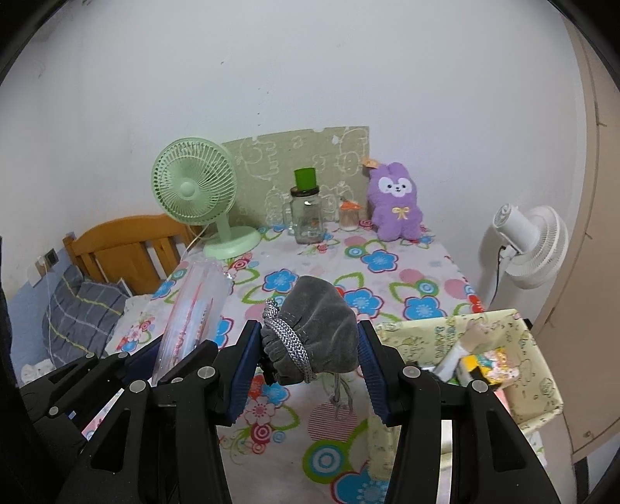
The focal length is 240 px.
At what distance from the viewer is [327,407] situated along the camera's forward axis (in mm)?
256

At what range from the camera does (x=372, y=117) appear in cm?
54.2

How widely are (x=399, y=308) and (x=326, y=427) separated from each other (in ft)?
0.756

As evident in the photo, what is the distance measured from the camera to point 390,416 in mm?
63

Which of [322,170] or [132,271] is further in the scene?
[132,271]

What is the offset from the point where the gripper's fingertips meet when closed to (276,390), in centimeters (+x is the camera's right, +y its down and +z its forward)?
(-4.2, 12.8, 15.4)

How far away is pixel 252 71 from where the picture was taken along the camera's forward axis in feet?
1.577

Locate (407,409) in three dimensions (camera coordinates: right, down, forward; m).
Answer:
(0.032, 0.046, 0.062)

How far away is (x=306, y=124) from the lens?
1.866ft

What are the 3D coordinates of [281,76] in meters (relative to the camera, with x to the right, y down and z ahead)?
(-0.073, -0.508, 0.491)

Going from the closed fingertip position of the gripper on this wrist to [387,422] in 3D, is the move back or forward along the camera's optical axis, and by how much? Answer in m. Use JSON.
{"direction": "back", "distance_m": 0.065}

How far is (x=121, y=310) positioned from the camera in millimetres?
735

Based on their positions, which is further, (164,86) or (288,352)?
(164,86)

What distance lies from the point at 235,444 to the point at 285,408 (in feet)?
0.261

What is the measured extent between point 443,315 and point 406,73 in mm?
620

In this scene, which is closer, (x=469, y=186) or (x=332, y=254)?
(x=332, y=254)

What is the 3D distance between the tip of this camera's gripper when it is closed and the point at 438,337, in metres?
0.185

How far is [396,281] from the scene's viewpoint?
44.2 centimetres

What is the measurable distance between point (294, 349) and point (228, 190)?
0.464m

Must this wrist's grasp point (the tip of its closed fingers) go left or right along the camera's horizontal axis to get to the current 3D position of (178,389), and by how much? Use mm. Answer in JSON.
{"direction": "left", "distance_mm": 45}

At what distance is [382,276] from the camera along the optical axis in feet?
1.510

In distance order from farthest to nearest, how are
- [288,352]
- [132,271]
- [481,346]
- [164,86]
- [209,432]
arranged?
[132,271]
[164,86]
[481,346]
[288,352]
[209,432]

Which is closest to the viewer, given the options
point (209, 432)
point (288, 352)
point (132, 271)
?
point (209, 432)

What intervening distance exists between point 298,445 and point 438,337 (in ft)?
0.660

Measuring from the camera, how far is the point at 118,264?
822mm

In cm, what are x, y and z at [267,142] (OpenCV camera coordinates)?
(-11.3, -34.6, 60.1)

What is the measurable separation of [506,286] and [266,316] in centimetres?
114.8
